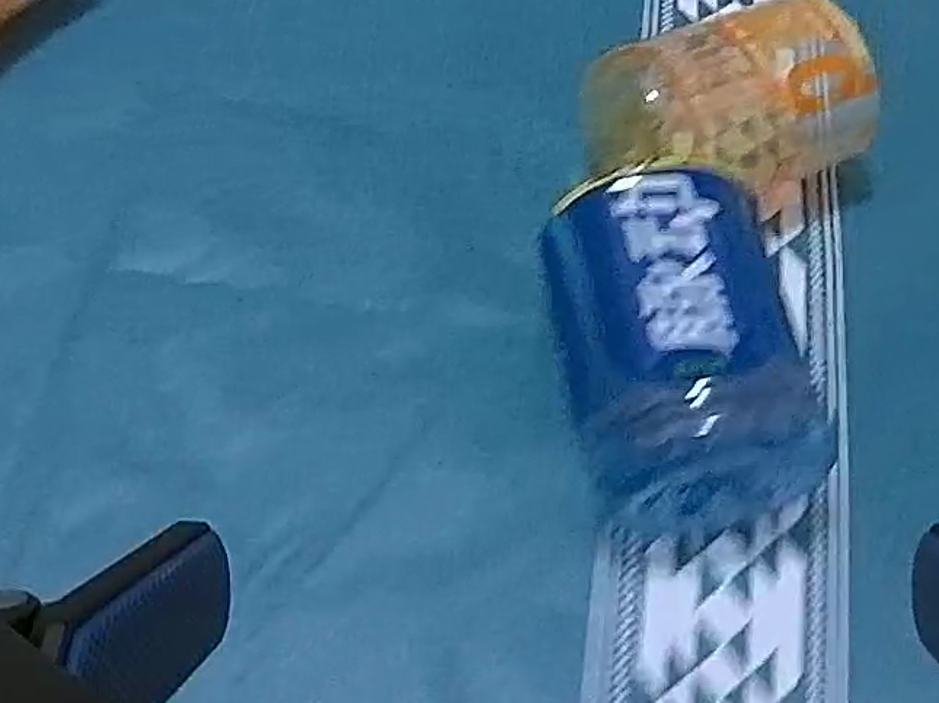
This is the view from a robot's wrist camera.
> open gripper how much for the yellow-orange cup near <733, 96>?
5.6 centimetres
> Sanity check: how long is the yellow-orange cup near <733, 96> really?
9.3 centimetres
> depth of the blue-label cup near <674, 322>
26.0 centimetres
